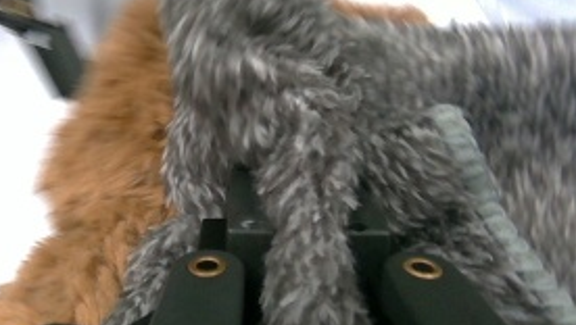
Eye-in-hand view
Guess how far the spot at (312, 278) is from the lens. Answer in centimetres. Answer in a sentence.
The spot at (312, 278) lies at roughly 7.3 cm from the camera.
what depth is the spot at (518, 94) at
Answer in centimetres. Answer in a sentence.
Relative to the camera, the spot at (518, 94) sits at a depth of 14.1 cm.
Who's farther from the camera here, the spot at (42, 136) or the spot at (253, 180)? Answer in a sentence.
Between the spot at (42, 136) and the spot at (253, 180), the object deeper in the scene is the spot at (42, 136).
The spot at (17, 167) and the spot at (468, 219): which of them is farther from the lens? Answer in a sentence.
Out of the spot at (17, 167) and the spot at (468, 219), the one further from the camera is the spot at (17, 167).
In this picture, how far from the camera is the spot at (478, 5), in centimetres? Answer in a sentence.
The distance between the lens and the spot at (478, 5) is 28.1 cm.
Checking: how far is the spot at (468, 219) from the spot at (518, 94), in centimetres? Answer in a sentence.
The spot at (468, 219) and the spot at (518, 94) sit about 5.8 cm from each other.
